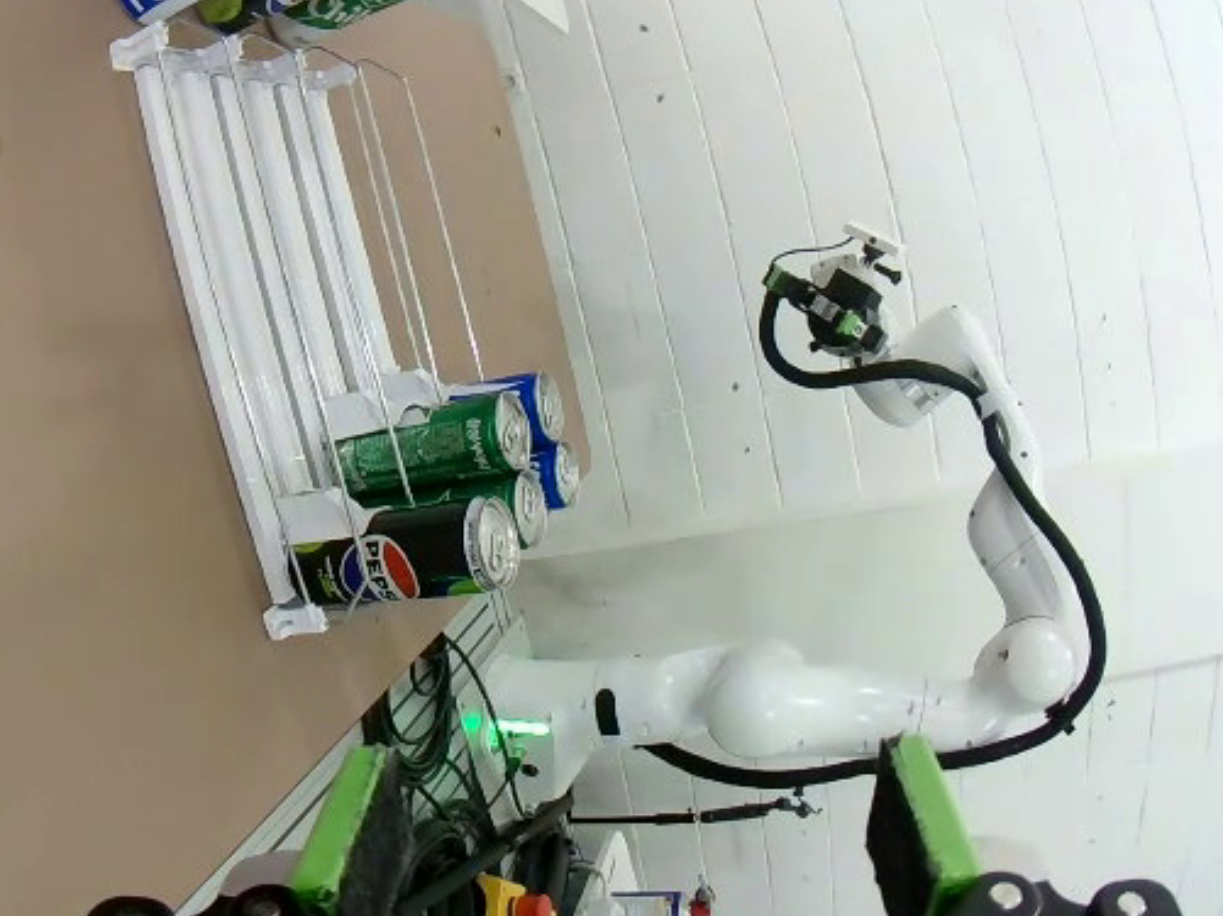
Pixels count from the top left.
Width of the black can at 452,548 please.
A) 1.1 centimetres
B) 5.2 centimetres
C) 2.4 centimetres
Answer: B
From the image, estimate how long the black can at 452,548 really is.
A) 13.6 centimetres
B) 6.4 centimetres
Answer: A
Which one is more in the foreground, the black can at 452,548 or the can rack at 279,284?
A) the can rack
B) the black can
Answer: B
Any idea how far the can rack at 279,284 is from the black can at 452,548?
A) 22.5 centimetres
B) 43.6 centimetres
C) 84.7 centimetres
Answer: A
